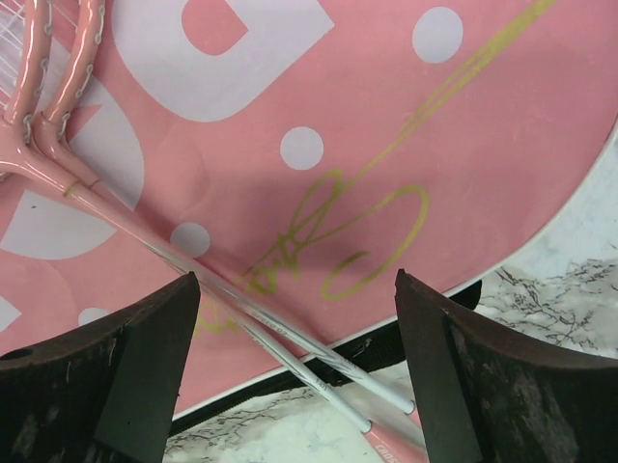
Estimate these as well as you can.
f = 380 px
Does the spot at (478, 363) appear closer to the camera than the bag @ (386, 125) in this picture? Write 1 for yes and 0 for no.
1
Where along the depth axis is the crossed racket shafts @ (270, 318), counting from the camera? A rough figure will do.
About 7 in.
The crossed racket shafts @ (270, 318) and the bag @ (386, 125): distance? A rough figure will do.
About 4 in.
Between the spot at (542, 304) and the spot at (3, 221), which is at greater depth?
The spot at (542, 304).
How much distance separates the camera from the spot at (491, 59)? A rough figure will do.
About 6 in.
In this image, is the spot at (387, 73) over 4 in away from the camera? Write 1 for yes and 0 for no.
1
